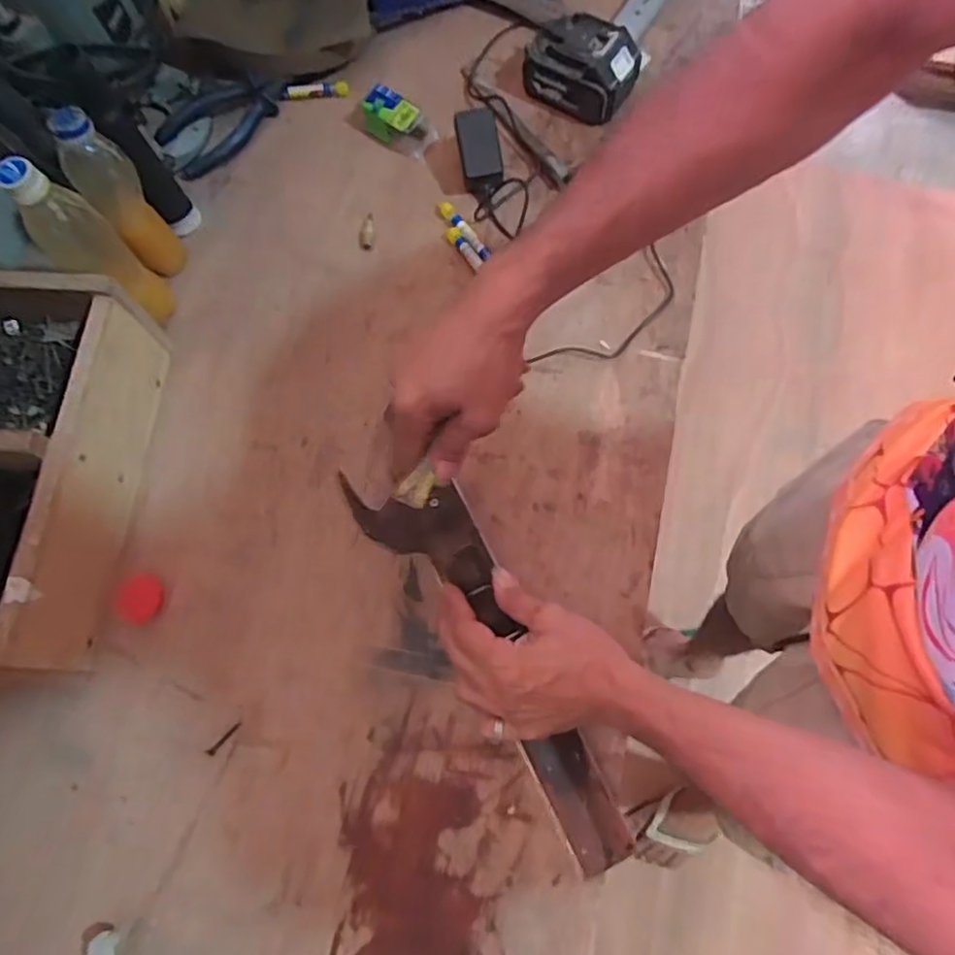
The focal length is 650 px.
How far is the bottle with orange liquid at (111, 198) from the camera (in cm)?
60.1
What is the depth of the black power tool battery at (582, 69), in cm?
70.4
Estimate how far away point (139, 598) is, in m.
0.57
